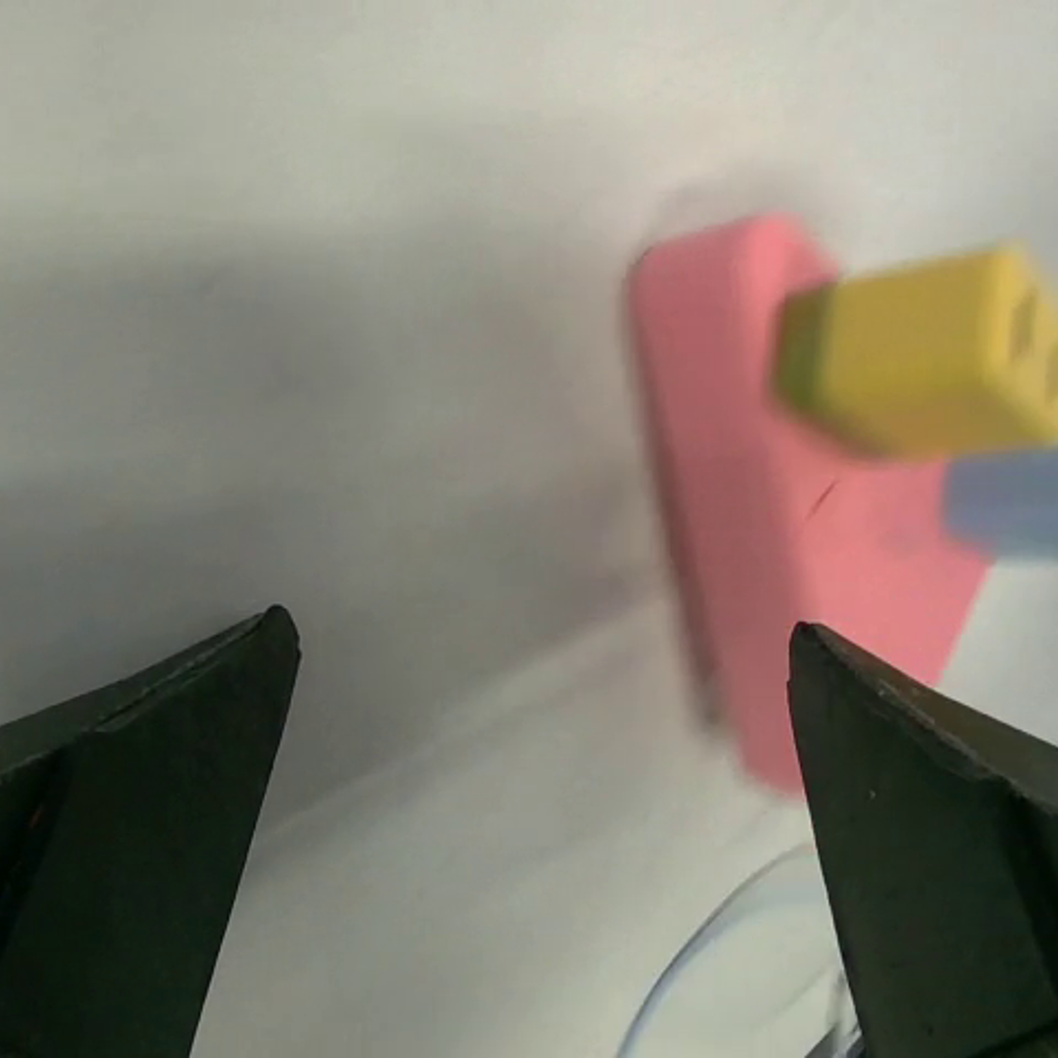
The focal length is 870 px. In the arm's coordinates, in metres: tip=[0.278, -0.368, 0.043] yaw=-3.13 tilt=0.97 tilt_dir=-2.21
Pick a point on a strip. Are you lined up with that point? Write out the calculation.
Strip: at (794, 574)
Where the gripper would land if lowered straight down: (432, 600)
Error right in the picture ≈ 0.067 m
Error up in the picture ≈ 0.003 m
Picture right, in the arm's axes = (cos(yaw), sin(yaw)) = (cos(-3.13), sin(-3.13)) = (-1.000, -0.012)
Picture up, in the arm's axes = (-sin(yaw), cos(yaw)) = (0.012, -1.000)
Move = error right × picture right + error up × picture up = 0.067 × (-1.000, -0.012) + 0.003 × (0.012, -1.000) = (-0.067, -0.004) m
New position = tip + move = (0.278, -0.368) + (-0.067, -0.004) = (0.211, -0.372) m
Distance to move = √((-0.067)² + (-0.004)²) = 0.067 m
Lined up (within 0.02 m)? 0.067 ≥ 0.02, so no
